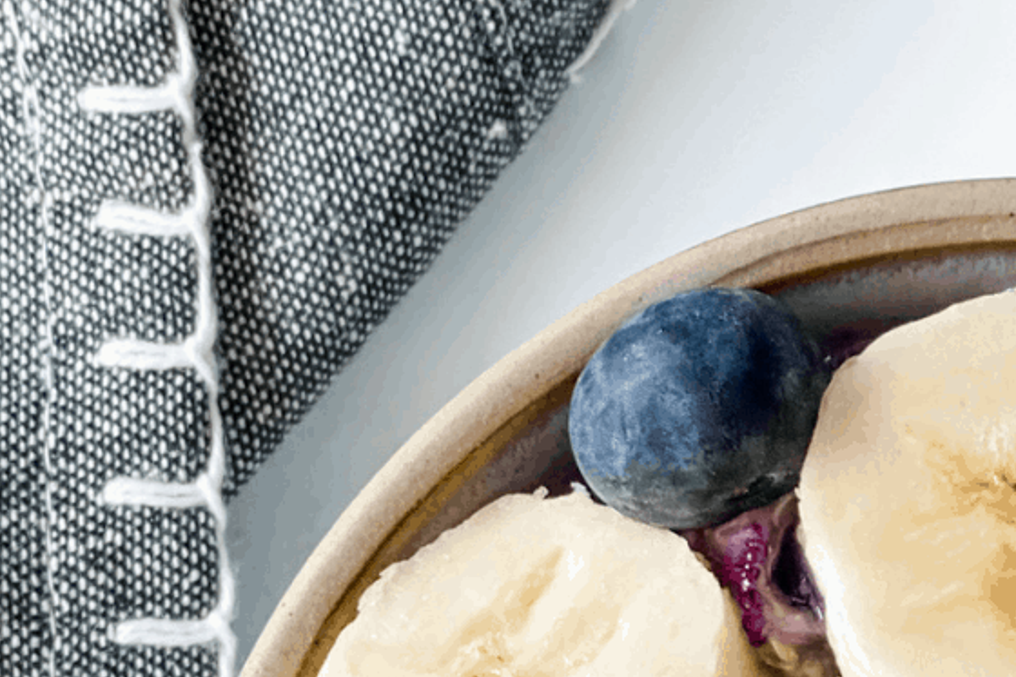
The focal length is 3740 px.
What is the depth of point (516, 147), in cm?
29.0
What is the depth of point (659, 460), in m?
0.24
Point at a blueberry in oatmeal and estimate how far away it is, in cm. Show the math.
Position in the image: (697, 409)
Endpoints: (586, 485), (806, 338)
Span in the image = √((806 - 586)² + (485 - 338)²) = 265 px
Real span ≈ 1.7 cm
Depth = focal length × real span / span in the image = 3740 × 1.7 / 265 = 24.0 cm
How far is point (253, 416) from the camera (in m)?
0.29
